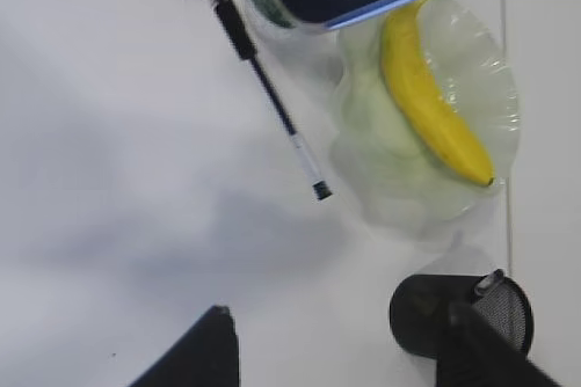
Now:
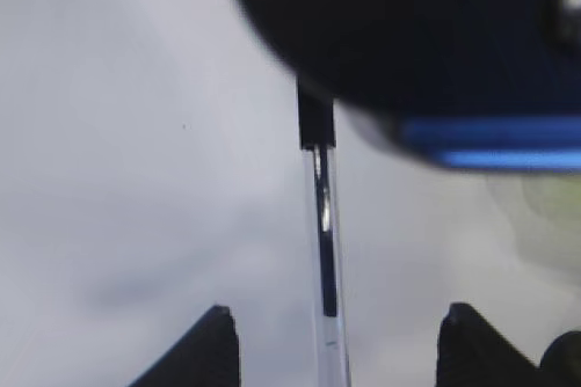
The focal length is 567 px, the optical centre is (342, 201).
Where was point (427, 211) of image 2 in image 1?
[285, 196]
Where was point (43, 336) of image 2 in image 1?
out of view
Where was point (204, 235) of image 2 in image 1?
[96, 238]
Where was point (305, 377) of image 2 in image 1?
hidden
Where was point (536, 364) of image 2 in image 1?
[388, 305]
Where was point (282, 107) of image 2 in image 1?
[151, 125]
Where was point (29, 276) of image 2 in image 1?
out of view
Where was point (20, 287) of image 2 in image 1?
out of view
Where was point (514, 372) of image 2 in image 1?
on the gripper
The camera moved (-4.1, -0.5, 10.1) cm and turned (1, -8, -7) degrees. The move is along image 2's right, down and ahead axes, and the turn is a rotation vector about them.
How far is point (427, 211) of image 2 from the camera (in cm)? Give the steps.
Same point in image 1: (285, 196)
Lens distortion: small
Corrected for the turn = (285, 196) rotated by (-1, 8, 7) degrees = (365, 204)
Shift in x = 365 − 427 = -62 px
Pixels from centre = 365 − 342 = 23 px
Depth = (focal length × move right − pixels from centre × move ahead) ÷ shift = (567 × (-4.1) − 23 × 10.1) ÷ (-62) = (-2324.7 − 232.3) ÷ (-62) = -2557 ÷ (-62) = 41.2 cm
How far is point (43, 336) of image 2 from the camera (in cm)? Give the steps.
Same point in image 1: out of view, so can't triangulate
Depth by eye ≈ 31.4 cm
